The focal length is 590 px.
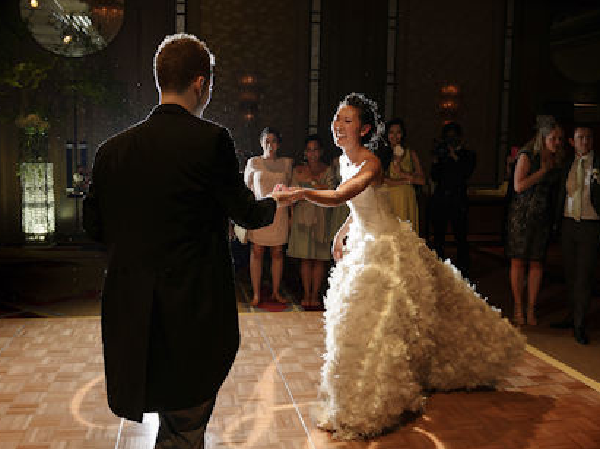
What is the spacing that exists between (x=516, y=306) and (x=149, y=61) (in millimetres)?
5826

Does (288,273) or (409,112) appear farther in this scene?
(409,112)

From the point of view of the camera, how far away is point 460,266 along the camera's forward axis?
5502 mm

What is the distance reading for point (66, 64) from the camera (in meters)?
7.54

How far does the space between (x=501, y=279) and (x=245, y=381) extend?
3.85 meters

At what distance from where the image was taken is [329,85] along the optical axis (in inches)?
334

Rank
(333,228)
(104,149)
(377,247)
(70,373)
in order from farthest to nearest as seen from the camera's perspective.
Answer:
(333,228)
(70,373)
(377,247)
(104,149)

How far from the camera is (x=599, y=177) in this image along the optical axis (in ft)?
13.1

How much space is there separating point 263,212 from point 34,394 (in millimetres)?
1998

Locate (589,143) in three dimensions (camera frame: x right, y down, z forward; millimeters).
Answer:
(1985, -557, 4041)

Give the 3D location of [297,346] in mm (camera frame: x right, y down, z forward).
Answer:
(-19, 810, 3921)

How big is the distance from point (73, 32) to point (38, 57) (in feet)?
2.19

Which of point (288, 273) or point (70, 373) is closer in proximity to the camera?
point (70, 373)

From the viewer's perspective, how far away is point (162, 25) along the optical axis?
7974mm

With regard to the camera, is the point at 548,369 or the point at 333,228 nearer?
the point at 548,369

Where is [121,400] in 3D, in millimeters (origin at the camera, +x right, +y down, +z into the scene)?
(-506, 499, 1676)

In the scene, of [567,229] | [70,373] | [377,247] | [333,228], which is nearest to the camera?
[377,247]

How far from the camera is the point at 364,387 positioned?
257cm

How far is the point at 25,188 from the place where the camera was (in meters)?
7.24

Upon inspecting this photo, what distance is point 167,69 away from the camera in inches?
66.0

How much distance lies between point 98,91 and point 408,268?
19.1 feet

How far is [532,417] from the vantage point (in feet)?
9.48

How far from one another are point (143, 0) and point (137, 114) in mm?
1539
